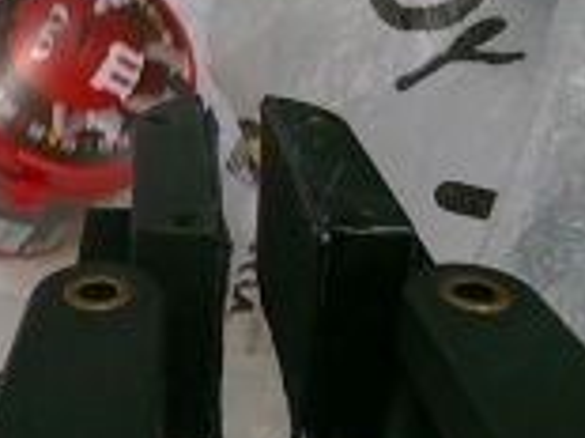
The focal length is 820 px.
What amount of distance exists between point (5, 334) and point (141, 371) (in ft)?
0.607

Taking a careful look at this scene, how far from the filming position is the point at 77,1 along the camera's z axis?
0.633ft

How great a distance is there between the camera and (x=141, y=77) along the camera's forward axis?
19.6cm

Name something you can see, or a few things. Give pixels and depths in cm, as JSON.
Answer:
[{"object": "red-lidded candy tub", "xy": [50, 88], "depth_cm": 18.2}]

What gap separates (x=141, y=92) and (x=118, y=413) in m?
0.145

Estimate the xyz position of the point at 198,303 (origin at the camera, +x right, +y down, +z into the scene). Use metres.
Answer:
(-0.010, 0.008, 0.081)

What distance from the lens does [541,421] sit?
0.063 metres

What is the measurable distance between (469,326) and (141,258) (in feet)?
0.101

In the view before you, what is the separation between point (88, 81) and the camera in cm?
18.7

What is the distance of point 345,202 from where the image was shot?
0.085 metres

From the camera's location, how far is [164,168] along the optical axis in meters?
0.092

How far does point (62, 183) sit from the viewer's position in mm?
184

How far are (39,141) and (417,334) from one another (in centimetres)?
12.7

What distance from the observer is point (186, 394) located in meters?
0.082

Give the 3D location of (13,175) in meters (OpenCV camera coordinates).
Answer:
(-0.065, -0.010, 0.182)
